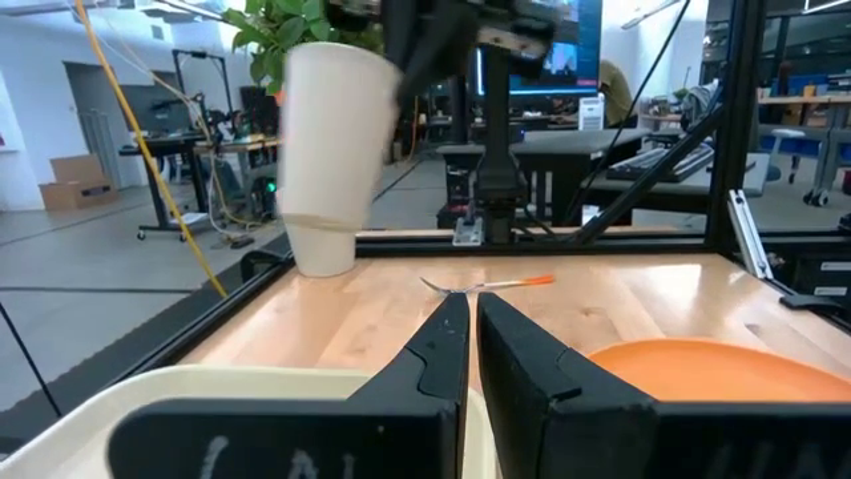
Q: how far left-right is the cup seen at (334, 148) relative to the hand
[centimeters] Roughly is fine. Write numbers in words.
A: Left by seven centimetres
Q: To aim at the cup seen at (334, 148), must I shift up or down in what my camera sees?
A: Up
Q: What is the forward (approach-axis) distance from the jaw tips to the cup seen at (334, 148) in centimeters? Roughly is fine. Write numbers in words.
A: Seventeen centimetres
